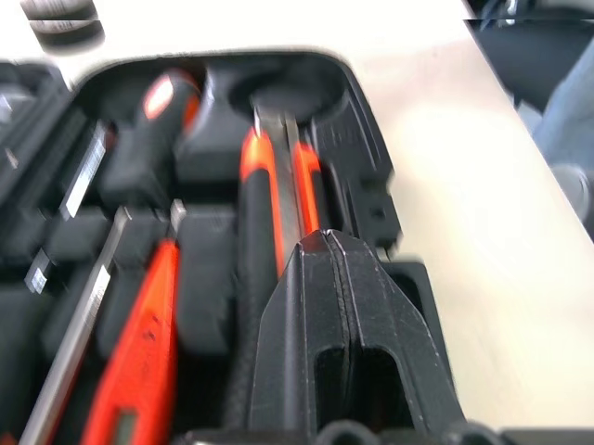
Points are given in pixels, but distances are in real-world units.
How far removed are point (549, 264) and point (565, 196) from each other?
41mm

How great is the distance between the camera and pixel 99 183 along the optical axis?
14.6 cm

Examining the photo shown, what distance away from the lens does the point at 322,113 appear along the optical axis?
17.2 centimetres

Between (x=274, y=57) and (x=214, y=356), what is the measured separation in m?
0.155

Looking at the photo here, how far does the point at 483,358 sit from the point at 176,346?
95mm

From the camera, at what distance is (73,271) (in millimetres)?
121

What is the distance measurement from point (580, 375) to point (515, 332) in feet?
0.068

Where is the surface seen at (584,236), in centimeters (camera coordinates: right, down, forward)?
(11.5, 0.5, 14.3)

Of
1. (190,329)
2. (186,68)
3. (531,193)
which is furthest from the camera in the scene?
(186,68)

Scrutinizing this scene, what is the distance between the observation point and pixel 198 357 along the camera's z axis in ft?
0.338

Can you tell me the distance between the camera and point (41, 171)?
0.484ft

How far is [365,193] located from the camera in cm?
12.8

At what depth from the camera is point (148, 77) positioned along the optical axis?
19.7 centimetres

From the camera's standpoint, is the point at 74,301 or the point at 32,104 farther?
the point at 32,104

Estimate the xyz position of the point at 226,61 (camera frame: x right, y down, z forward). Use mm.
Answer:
(-37, -87, 193)

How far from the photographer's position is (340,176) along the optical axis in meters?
0.137

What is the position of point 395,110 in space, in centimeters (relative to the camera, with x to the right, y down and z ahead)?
(5.5, -6.3, 20.2)

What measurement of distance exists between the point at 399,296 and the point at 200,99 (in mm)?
154

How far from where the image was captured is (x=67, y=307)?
11.1cm

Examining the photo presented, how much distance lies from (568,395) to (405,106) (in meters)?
0.154

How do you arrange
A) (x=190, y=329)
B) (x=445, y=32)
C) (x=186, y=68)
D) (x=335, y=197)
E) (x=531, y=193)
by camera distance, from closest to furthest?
(x=190, y=329) → (x=335, y=197) → (x=531, y=193) → (x=186, y=68) → (x=445, y=32)

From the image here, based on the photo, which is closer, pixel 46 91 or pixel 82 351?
pixel 82 351

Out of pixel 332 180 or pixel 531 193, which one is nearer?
pixel 332 180
